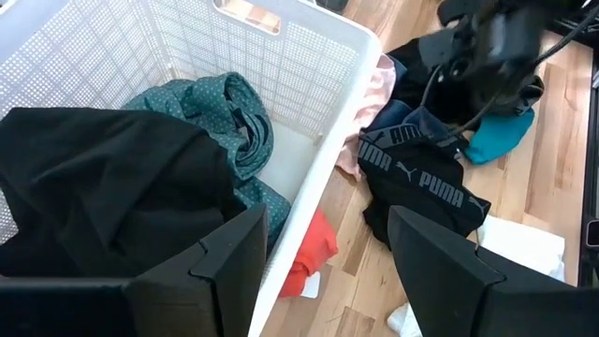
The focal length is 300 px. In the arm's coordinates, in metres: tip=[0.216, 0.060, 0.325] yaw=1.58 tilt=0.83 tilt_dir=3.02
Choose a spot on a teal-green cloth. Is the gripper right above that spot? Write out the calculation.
Teal-green cloth: at (220, 116)
Spot straight below the gripper: (278, 297)
Gap right in the picture ~ -0.090 m
Gap up in the picture ~ 0.223 m
Picture right, in the arm's axes = (cos(yaw), sin(yaw)) = (cos(1.58), sin(1.58)) = (-0.009, 1.000)
Picture up, in the arm's axes = (-sin(yaw), cos(yaw)) = (-1.000, -0.009)
Move = gap right * picture right + gap up * picture up = -0.090 * (-0.009, 1.000) + 0.223 * (-1.000, -0.009) = (-0.222, -0.092) m
New position = tip + move = (0.216, 0.060) + (-0.222, -0.092) = (-0.006, -0.032) m
Length of the move = sqrt((-0.222)**2 + (-0.092)**2) = 0.240 m
Lined up (within 0.02 m)? 0.240 >= 0.02, so no
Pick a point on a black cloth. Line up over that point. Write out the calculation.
Black cloth: at (104, 188)
Spot straight below the gripper: (278, 297)
Gap right in the picture ~ -0.148 m
Gap up in the picture ~ 0.062 m
Picture right, in the arm's axes = (cos(yaw), sin(yaw)) = (cos(1.58), sin(1.58)) = (-0.009, 1.000)
Picture up, in the arm's axes = (-sin(yaw), cos(yaw)) = (-1.000, -0.009)
Move = gap right * picture right + gap up * picture up = -0.148 * (-0.009, 1.000) + 0.062 * (-1.000, -0.009) = (-0.061, -0.149) m
New position = tip + move = (0.216, 0.060) + (-0.061, -0.149) = (0.155, -0.089) m
Length of the move = sqrt((-0.061)**2 + (-0.149)**2) = 0.161 m
Already lined up (within 0.02 m)? 0.161 >= 0.02, so no
